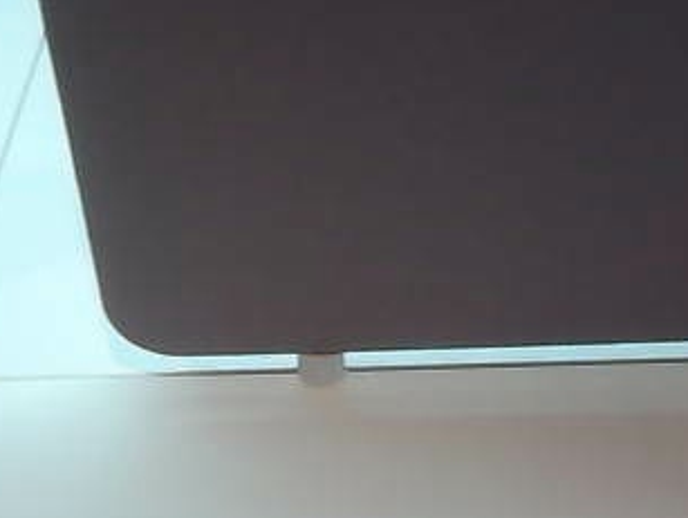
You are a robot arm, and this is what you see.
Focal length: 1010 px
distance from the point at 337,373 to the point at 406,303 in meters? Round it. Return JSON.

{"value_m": 0.06}

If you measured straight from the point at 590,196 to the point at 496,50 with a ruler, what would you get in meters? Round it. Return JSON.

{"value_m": 0.08}

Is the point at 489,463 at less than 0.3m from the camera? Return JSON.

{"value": false}

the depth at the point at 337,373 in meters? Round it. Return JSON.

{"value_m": 0.50}

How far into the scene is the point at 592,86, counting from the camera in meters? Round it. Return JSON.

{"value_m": 0.41}

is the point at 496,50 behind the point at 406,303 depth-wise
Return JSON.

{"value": false}

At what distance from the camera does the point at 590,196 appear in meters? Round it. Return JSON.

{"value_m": 0.44}

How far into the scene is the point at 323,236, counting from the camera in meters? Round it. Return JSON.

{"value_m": 0.44}

